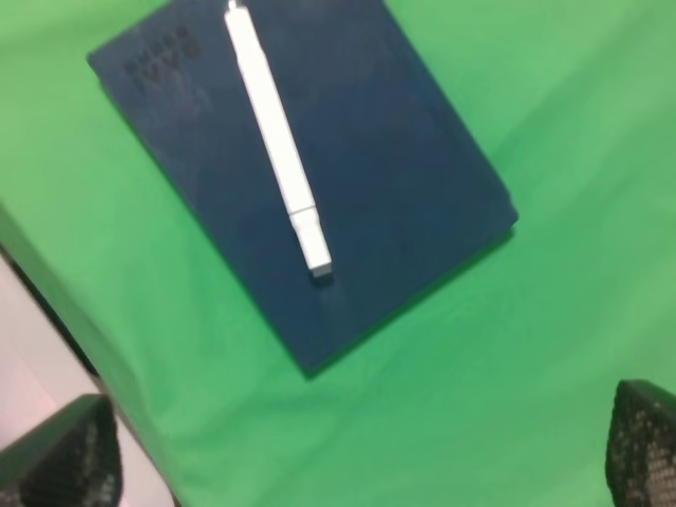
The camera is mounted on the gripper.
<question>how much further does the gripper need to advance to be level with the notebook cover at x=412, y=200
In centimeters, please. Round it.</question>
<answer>26</answer>
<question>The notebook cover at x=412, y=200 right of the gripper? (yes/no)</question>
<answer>yes</answer>
